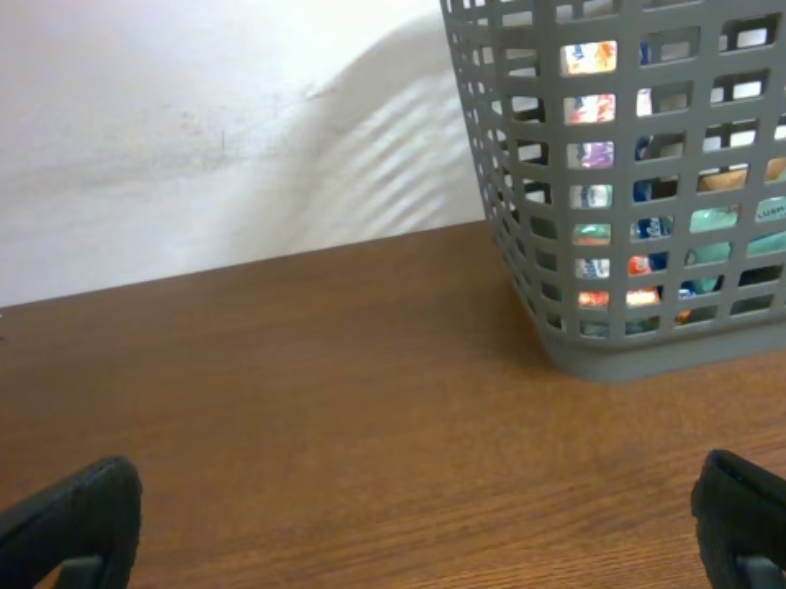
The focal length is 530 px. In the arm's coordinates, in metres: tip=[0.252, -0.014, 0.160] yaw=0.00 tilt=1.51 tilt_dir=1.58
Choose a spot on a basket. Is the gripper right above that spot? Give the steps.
Basket: pixel (695, 256)
Going straight down, the gripper lands: below the picture
Error right in the picture ≈ 0.141 m
Error up in the picture ≈ 0.214 m
Picture right, in the arm's axes = (cos(yaw), sin(yaw)) = (cos(0.00), sin(0.00)) = (1.000, 0.000)
Picture up, in the arm's axes = (-sin(yaw), cos(yaw)) = (0.000, 1.000)
Move = error right × picture right + error up × picture up = 0.141 × (1.000, 0.000) + 0.214 × (0.000, 1.000) = (0.141, 0.214) m
Goal = tip + move = (0.252, -0.014) + (0.141, 0.214) = (0.393, 0.200) m
Distance to move = √(0.141² + 0.214²) = 0.256 m
Lined up (within 0.02 m)? 0.256 ≥ 0.02, so no
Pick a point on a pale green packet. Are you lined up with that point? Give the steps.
Pale green packet: pixel (783, 206)
Going straight down, the gripper lands: below the picture
Error right in the picture ≈ 0.188 m
Error up in the picture ≈ 0.215 m
Picture right, in the arm's axes = (cos(yaw), sin(yaw)) = (cos(0.00), sin(0.00)) = (1.000, 0.000)
Picture up, in the arm's axes = (-sin(yaw), cos(yaw)) = (0.000, 1.000)
Move = error right × picture right + error up × picture up = 0.188 × (1.000, 0.000) + 0.215 × (0.000, 1.000) = (0.188, 0.215) m
Goal = tip + move = (0.252, -0.014) + (0.188, 0.215) = (0.440, 0.201) m
Distance to move = √(0.188² + 0.215²) = 0.286 m
Lined up (within 0.02 m)? 0.286 ≥ 0.02, so no
